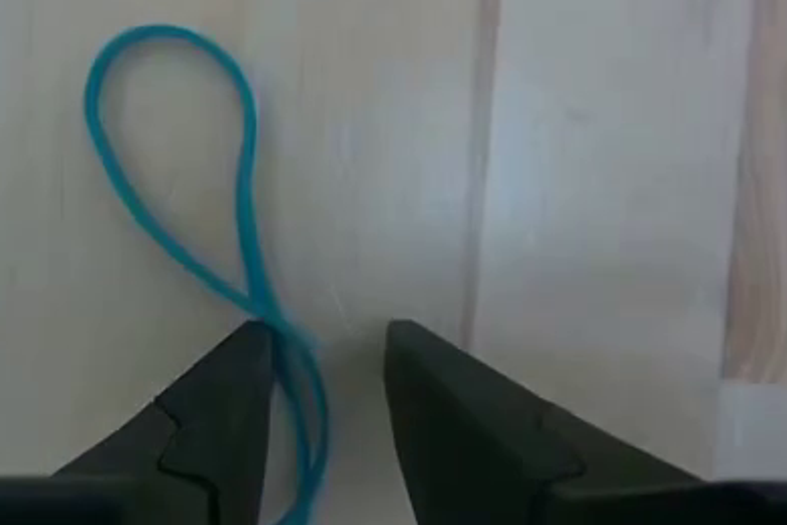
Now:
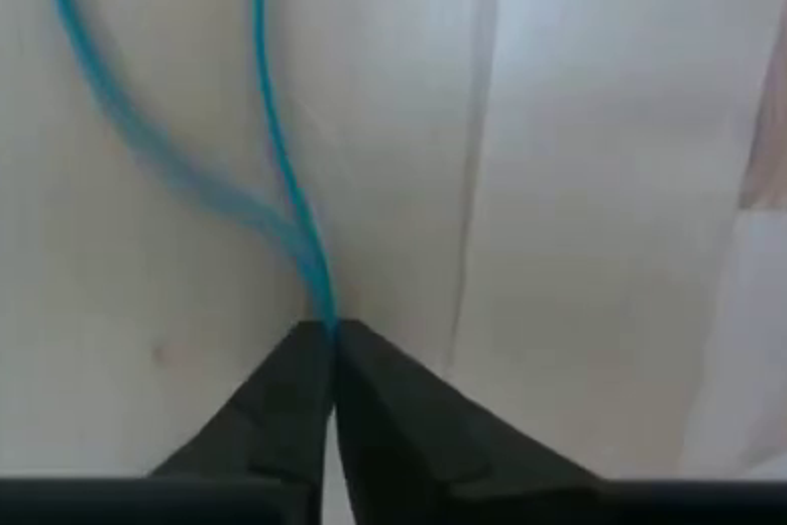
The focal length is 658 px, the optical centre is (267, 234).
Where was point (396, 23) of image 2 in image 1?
[396, 197]
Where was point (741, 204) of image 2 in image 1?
[723, 374]
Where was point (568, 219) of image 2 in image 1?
[559, 381]
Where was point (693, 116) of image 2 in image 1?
[668, 288]
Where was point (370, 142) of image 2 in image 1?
[372, 302]
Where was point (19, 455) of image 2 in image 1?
out of view
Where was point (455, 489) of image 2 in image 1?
on the gripper
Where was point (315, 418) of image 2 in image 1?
on the gripper
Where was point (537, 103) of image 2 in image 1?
[525, 272]
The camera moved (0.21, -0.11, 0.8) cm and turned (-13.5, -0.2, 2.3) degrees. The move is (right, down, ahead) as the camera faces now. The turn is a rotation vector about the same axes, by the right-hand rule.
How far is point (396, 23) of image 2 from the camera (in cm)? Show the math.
Match in image 1: (396, 197)
Lens distortion: small
Corrected for the turn = (396, 197) rotated by (13.5, 0.2, -2.3) degrees = (399, 31)
Shift in y = 31 - 23 = 8 px, too small to triangulate
Estimated depth ~ 9.9 cm
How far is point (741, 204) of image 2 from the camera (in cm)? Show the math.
Match in image 1: (723, 374)
Lens distortion: small
Corrected for the turn = (723, 374) rotated by (13.5, 0.2, -2.3) degrees = (720, 199)
Shift in x = 720 - 741 = -21 px
Pixels from centre = 720 - 267 = 453 px
Depth = (focal length * move right - pixels from centre * move ahead) / shift = (658 * 0.21 - 453 * 0.8) / (-21) = (138.18 - 362.4) / (-21) = -224.22 / (-21) = 10.7 cm
